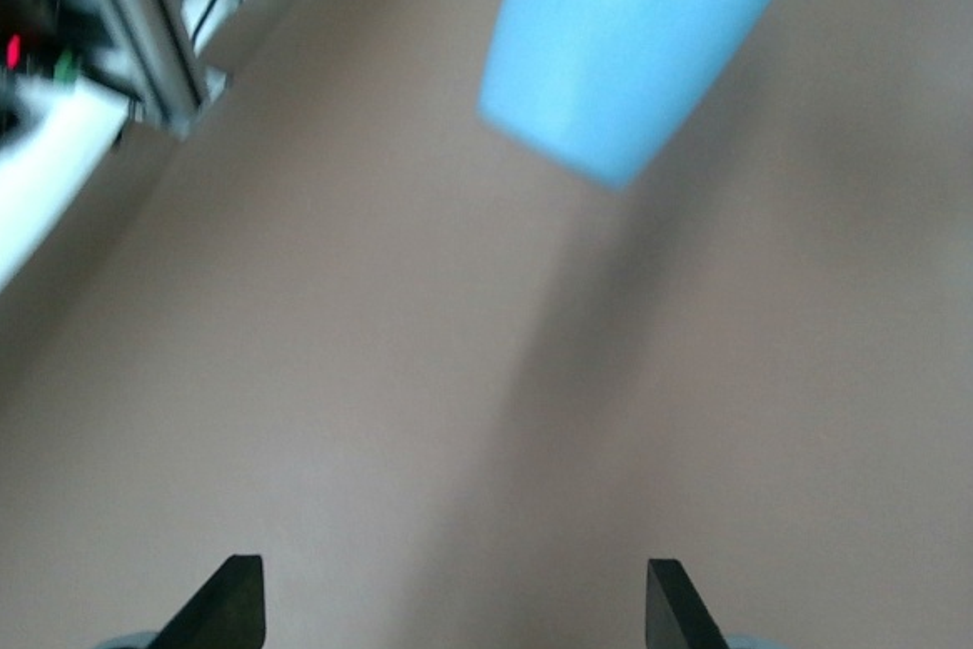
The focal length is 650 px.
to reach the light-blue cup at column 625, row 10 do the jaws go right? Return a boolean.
true
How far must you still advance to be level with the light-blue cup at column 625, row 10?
Something like 0.050 m.
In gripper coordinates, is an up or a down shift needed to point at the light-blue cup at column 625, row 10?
You'd move up.
